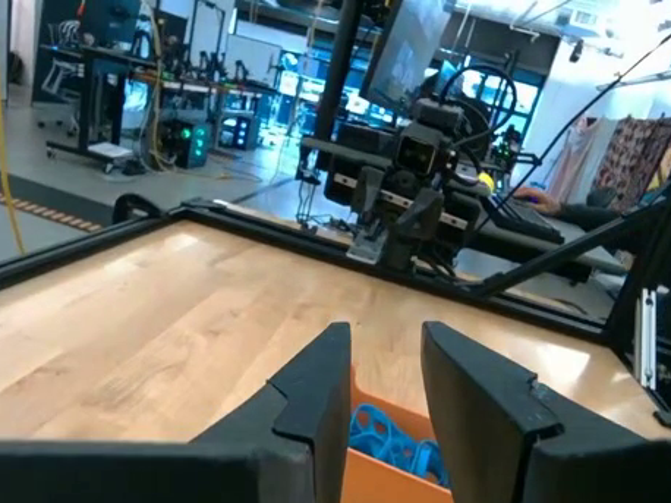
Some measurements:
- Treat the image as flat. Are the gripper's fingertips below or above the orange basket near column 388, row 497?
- The gripper's fingertips appear above the orange basket near column 388, row 497 in the image.
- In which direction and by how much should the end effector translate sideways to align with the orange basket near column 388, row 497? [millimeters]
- About 17 millimetres to the right, I think.
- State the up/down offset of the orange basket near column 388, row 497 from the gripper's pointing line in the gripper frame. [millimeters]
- A correction of 171 millimetres down.
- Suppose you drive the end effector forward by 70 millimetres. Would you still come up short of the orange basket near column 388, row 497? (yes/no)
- yes
